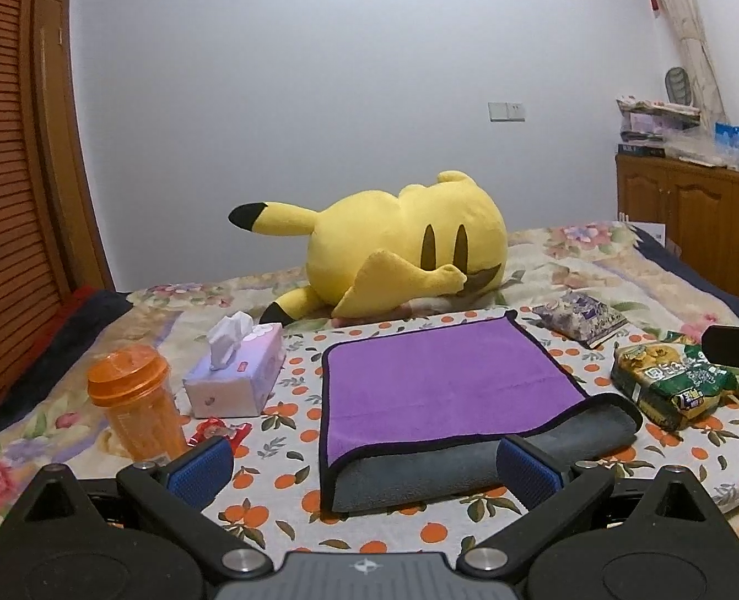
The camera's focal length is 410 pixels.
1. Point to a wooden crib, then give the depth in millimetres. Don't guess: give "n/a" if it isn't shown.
n/a
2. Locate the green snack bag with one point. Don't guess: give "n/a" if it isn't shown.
<673, 385>
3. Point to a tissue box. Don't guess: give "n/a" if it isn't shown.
<235, 379>
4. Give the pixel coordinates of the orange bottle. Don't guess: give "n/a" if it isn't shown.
<141, 404>
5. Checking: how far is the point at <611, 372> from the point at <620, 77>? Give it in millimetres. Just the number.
1953
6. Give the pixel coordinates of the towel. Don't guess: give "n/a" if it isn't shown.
<447, 387>
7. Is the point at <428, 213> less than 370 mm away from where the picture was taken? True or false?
False
